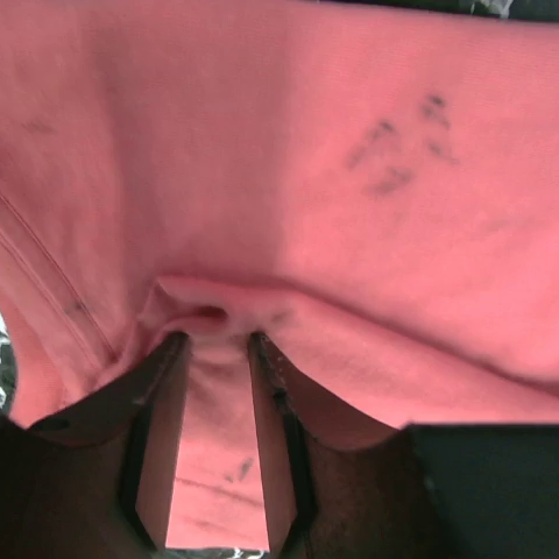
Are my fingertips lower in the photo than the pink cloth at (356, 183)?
Yes.
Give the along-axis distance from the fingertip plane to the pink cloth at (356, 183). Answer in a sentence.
For the fingertips to be even with the pink cloth at (356, 183), the arm must advance 2.0 cm.
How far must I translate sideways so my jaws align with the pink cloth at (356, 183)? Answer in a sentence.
The left/right gap between the gripper fingers and the pink cloth at (356, 183) measures 3.9 cm to the right.
